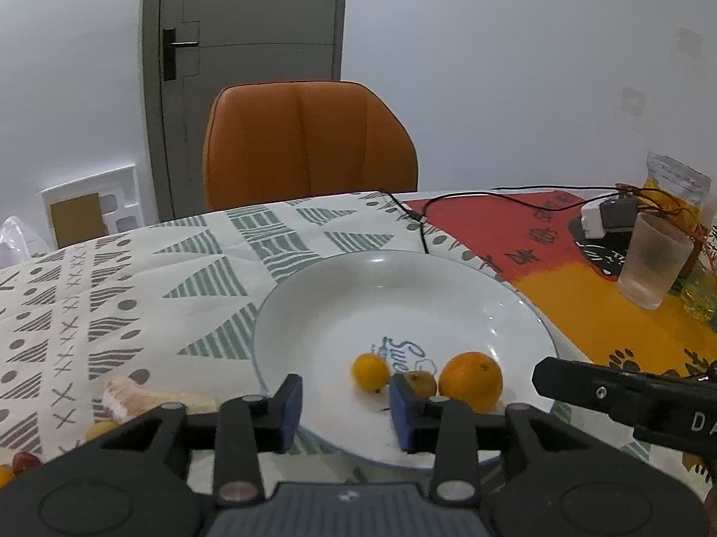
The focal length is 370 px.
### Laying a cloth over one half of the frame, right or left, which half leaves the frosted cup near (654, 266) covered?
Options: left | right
right

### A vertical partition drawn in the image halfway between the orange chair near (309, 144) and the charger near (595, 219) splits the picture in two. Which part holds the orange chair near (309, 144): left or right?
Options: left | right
left

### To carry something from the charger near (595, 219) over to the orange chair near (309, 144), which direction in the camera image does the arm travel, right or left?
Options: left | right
left

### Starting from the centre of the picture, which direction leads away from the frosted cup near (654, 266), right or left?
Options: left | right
left

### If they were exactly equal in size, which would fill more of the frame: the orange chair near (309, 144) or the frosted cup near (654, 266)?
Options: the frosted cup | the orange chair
the frosted cup

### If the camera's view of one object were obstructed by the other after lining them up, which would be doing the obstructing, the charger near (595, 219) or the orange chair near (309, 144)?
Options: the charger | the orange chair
the charger

